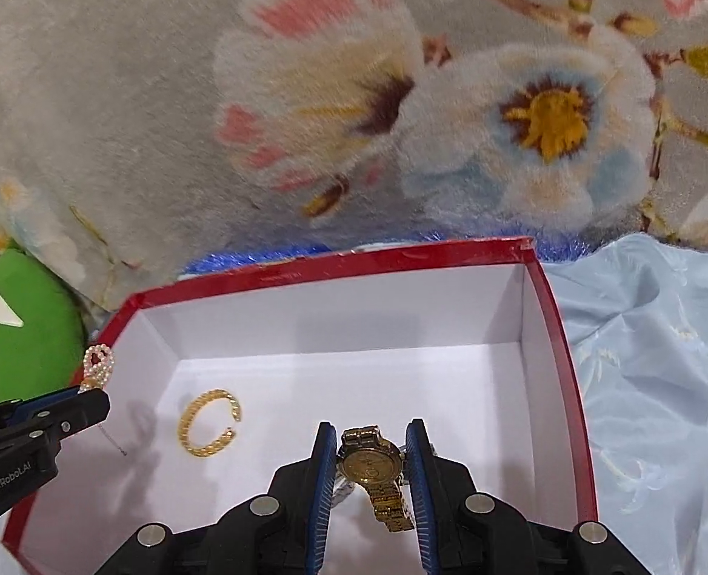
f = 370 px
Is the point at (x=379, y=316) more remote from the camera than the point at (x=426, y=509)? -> Yes
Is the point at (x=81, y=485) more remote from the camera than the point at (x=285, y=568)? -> Yes
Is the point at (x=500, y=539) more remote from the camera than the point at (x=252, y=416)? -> No
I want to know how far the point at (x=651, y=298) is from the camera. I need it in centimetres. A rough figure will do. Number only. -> 20
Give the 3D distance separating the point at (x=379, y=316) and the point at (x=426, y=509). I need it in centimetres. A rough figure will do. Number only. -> 19
